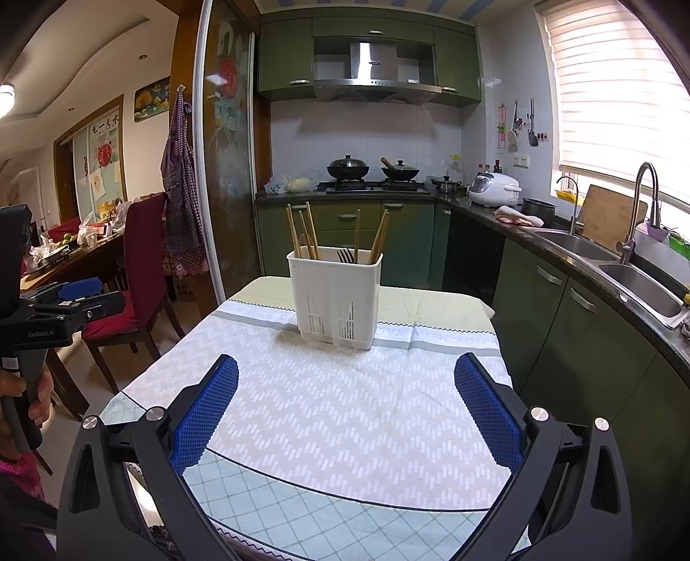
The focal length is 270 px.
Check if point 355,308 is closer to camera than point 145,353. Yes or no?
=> yes
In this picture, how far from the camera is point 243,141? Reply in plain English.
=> Along the camera's viewing axis, point 243,141 is 1.48 meters out.
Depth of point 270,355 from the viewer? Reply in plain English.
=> Relative to the camera, point 270,355 sits at a depth of 0.43 meters.
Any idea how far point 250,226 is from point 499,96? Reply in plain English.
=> A straight line from point 250,226 to point 499,96 would be 2.14 meters long.
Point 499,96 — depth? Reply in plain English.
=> The distance between the camera and point 499,96 comes out to 1.38 meters.
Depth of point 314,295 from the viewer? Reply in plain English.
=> From the lens, point 314,295 is about 0.42 meters away.
